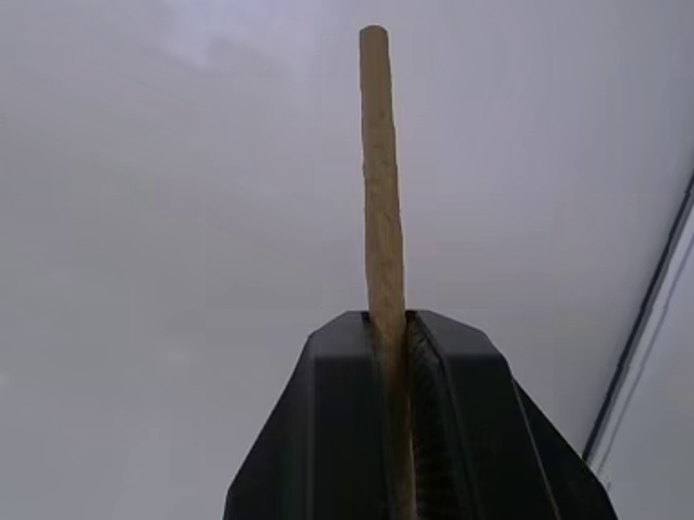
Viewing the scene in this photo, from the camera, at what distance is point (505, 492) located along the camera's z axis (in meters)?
0.064

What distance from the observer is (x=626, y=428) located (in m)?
0.713

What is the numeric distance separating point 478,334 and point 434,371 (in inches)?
0.41

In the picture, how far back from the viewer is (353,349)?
0.078m

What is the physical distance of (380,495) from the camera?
61 mm

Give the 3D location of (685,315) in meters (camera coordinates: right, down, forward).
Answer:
(0.331, 0.055, 0.706)

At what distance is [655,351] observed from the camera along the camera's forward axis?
707mm

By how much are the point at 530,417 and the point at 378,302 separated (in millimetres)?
28

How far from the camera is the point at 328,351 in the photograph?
0.254ft

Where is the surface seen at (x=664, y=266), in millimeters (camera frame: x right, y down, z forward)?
(311, 7, 709)

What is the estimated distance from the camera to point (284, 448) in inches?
2.68

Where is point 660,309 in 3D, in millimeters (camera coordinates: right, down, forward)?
(305, 49, 703)

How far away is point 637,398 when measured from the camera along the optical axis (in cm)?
70.6

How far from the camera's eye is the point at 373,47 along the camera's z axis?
0.113m
